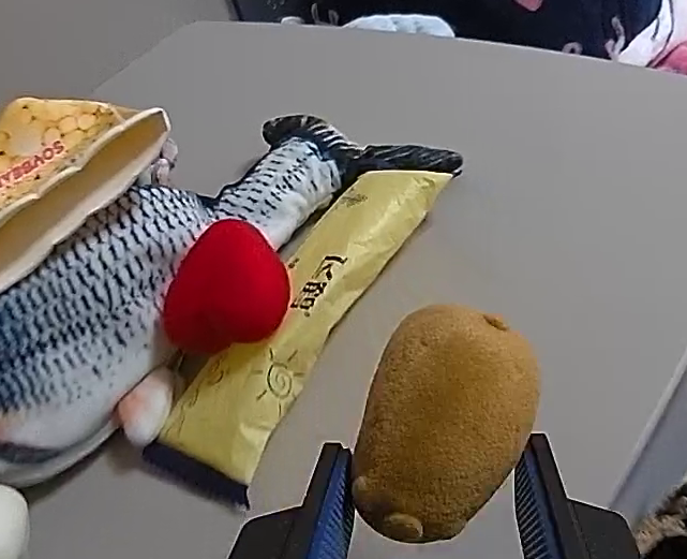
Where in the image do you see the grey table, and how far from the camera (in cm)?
[541, 134], 28.4 cm

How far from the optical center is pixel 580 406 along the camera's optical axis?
184mm

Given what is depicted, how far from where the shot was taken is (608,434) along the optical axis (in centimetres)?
17.4

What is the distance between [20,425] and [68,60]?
38.6 cm

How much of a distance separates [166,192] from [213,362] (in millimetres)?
69

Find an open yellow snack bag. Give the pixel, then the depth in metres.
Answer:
(47, 187), 0.201 metres

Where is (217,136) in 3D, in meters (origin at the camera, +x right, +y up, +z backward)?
(-0.075, 0.082, -0.374)

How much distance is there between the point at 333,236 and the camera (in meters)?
0.236

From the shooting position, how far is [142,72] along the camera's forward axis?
1.658 feet

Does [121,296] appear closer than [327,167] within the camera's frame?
Yes

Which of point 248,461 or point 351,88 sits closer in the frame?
point 248,461

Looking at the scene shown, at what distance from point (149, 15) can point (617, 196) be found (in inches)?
17.70

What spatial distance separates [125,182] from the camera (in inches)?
8.48

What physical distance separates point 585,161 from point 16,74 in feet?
1.425

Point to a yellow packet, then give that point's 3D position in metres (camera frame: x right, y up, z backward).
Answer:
(305, 326), at (-0.012, -0.015, -0.212)

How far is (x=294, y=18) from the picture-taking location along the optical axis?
623 millimetres

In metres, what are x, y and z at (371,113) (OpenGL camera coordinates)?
(0.013, 0.087, -0.340)

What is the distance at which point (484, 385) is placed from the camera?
0.104 metres

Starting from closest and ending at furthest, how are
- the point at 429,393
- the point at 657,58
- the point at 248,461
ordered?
1. the point at 429,393
2. the point at 248,461
3. the point at 657,58

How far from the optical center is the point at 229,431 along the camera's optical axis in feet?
0.648
